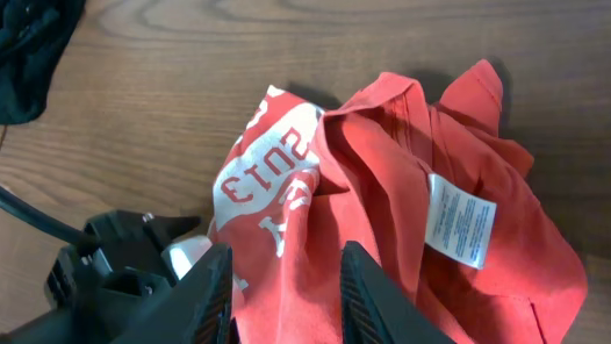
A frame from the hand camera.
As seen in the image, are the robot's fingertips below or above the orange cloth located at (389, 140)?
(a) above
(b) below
(b) below
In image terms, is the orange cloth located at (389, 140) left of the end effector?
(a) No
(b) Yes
(a) No
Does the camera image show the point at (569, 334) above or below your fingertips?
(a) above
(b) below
(b) below
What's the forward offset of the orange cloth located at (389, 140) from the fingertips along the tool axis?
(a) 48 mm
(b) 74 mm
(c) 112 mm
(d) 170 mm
(c) 112 mm
